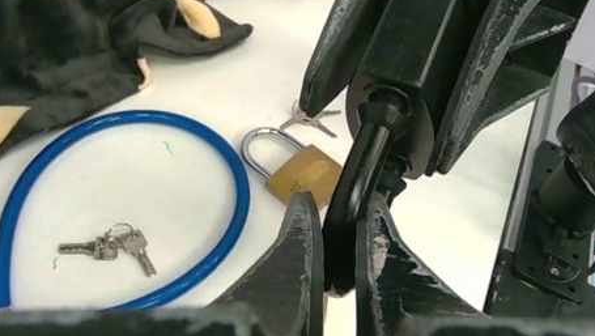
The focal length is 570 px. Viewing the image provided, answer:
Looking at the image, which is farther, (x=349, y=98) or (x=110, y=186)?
(x=110, y=186)

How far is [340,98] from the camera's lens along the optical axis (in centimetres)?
60.1

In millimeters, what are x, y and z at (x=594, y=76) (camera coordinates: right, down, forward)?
(415, -127, 747)

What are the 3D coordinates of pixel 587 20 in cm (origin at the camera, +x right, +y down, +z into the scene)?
(39.1, -19.9, 71.6)

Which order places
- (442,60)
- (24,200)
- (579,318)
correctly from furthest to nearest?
(579,318) → (24,200) → (442,60)

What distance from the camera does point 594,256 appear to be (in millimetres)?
534

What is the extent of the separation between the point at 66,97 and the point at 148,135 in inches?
2.97

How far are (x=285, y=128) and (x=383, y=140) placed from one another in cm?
43.1

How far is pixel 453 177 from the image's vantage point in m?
0.564

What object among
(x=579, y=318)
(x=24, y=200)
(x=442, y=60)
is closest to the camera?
(x=442, y=60)

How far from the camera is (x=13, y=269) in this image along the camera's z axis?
0.415 meters

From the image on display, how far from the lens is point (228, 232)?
1.512 ft

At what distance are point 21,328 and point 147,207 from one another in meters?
0.444

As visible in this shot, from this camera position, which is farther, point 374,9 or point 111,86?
point 111,86

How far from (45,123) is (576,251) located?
19.12 inches

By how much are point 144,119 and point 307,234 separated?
1.430 feet

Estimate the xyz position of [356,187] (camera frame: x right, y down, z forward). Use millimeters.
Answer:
(13, 4, 124)

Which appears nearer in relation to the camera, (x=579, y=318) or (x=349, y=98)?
(x=349, y=98)

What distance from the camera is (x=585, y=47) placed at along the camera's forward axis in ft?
2.425

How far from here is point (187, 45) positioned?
22.64 inches

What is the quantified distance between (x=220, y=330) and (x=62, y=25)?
20.38 inches

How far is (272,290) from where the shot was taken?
87 mm

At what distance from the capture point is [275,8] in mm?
680
